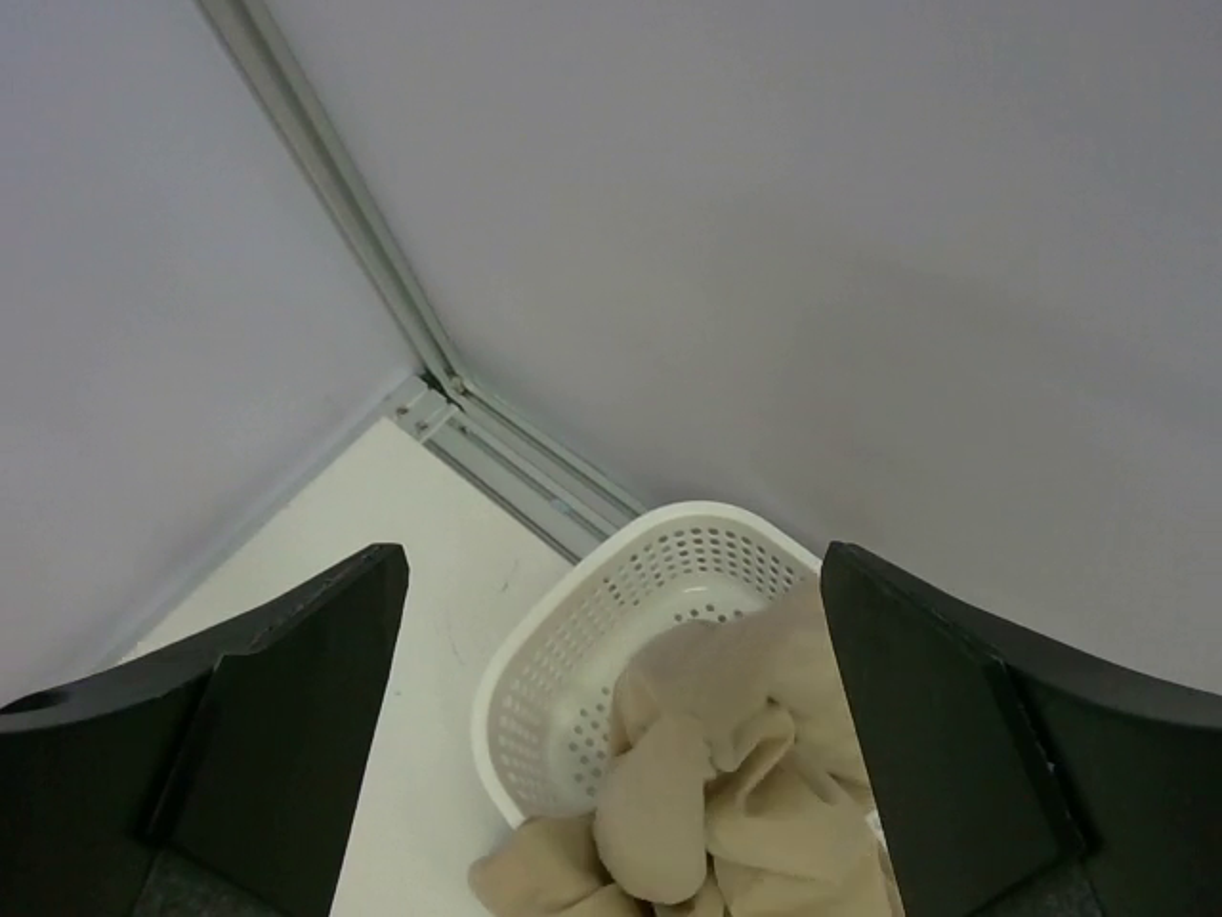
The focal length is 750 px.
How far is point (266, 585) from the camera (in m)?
0.625
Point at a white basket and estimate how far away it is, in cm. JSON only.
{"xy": [694, 562], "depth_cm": 54.1}
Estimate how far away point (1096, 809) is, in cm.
6.7
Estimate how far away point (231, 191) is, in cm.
51.3
